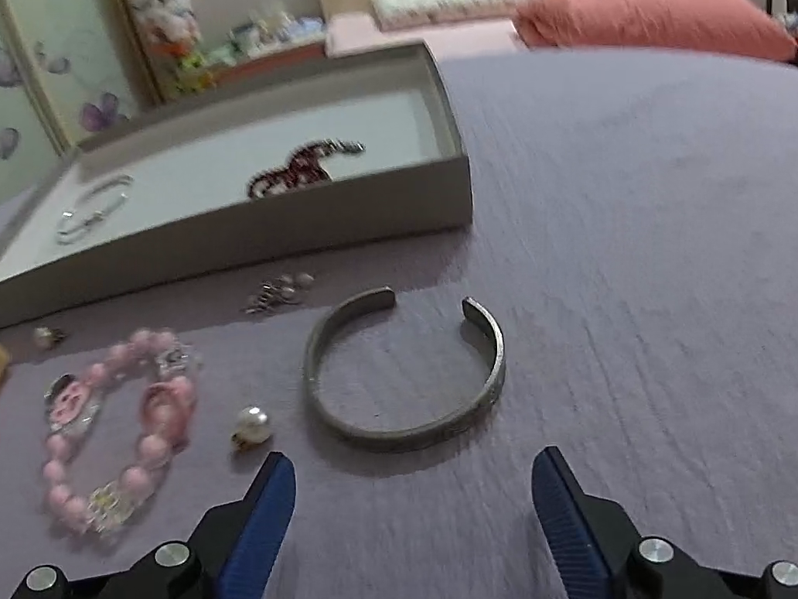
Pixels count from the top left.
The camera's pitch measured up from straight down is 45 degrees.
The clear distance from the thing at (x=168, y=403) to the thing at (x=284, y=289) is 3 cm.
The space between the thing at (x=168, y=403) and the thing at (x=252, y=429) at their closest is 2 cm.
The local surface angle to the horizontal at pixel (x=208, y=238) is 88 degrees.
